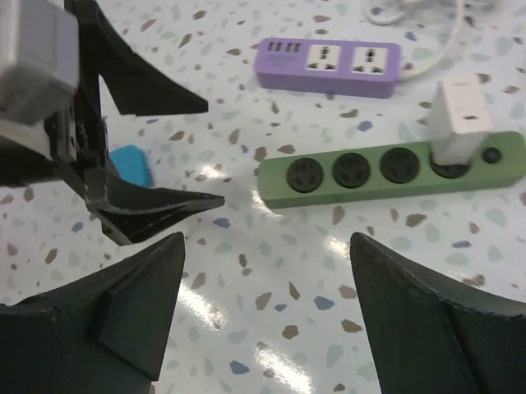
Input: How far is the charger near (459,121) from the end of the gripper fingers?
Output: The distance from the fingertips to the charger near (459,121) is 19 centimetres.
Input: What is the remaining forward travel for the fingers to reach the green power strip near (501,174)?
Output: Depth-wise, along the approach, the green power strip near (501,174) lies in front of the fingers by 12 centimetres.
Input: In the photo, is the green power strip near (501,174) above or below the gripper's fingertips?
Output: In the photo, the green power strip near (501,174) is above the gripper's fingertips.
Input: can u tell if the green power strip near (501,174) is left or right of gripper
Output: To line up with the green power strip near (501,174), the gripper must shift right.
